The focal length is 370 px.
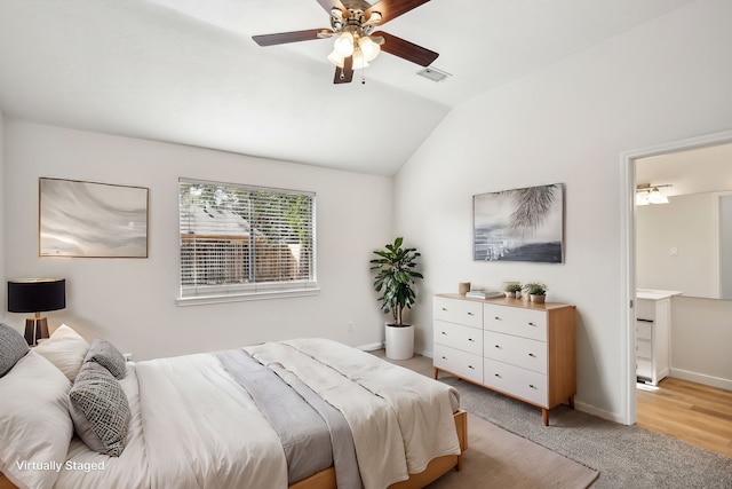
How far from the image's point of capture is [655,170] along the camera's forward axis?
4098 mm

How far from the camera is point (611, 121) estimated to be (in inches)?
118

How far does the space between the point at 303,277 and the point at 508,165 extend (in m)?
2.70

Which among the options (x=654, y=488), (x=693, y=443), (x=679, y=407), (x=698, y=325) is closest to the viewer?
(x=654, y=488)

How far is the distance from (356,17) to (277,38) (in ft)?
1.57

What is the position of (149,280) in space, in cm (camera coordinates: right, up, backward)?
(-210, -34, -357)

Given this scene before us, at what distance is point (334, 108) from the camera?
3.85 meters

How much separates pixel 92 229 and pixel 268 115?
191 centimetres

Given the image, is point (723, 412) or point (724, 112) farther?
point (723, 412)

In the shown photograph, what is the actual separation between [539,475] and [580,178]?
2.34 meters

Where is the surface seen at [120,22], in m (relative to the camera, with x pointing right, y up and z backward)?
(-1.68, 1.52, -2.53)

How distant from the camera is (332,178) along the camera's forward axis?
15.7 feet

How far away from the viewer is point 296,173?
4520 millimetres

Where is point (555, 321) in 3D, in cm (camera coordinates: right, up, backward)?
(152, -62, -297)

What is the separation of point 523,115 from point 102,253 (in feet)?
13.6

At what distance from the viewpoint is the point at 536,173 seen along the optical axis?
3.53 metres

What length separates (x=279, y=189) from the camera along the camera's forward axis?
439 cm

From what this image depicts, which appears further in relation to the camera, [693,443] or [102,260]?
[102,260]

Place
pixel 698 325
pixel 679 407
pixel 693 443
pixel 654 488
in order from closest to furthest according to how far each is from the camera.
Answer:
pixel 654 488 < pixel 693 443 < pixel 679 407 < pixel 698 325

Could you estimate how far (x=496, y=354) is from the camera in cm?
330

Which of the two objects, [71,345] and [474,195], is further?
[474,195]

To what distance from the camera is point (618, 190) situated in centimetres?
295

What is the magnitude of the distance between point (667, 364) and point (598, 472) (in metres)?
2.37
